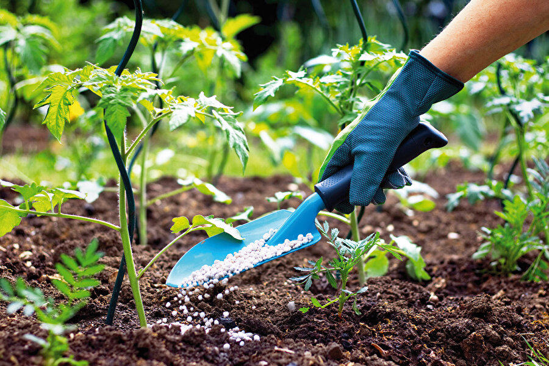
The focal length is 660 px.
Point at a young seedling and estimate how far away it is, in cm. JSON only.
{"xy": [340, 92], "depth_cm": 71.0}
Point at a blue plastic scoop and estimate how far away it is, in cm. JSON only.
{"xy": [300, 215], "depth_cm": 65.6}
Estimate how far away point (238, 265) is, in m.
0.633
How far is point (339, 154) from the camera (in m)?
0.666
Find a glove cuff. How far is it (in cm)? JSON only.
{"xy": [425, 83], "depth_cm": 63.2}
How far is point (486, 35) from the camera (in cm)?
61.0
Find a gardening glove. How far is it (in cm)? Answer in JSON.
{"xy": [386, 130], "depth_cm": 63.7}
